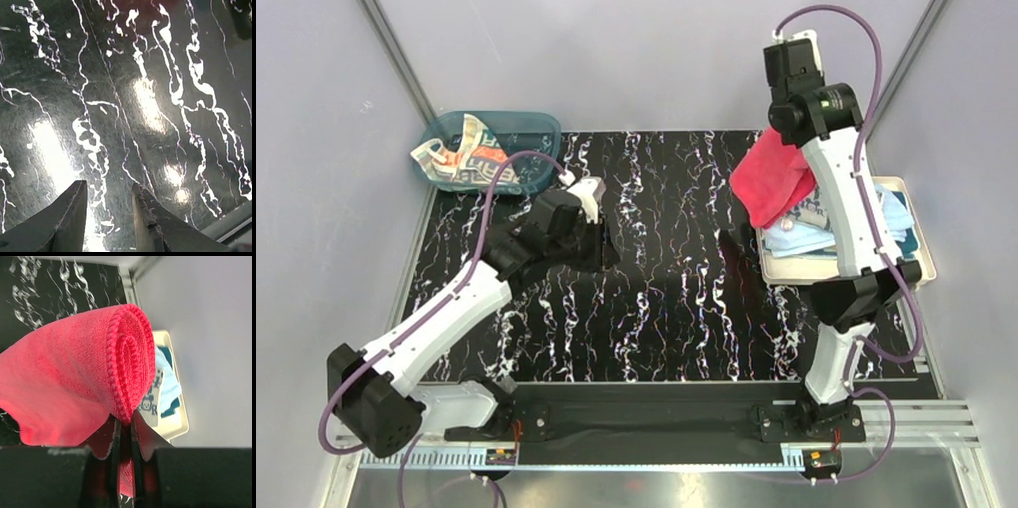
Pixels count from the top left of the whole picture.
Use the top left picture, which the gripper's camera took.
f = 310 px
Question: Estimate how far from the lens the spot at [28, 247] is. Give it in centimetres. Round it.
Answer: 6

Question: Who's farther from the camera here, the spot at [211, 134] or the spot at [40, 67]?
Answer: spot at [211, 134]

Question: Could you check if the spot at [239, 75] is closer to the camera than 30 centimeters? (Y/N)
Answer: N

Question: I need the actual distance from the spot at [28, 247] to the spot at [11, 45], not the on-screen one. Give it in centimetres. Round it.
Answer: 29

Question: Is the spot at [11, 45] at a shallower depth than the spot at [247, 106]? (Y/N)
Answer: Y

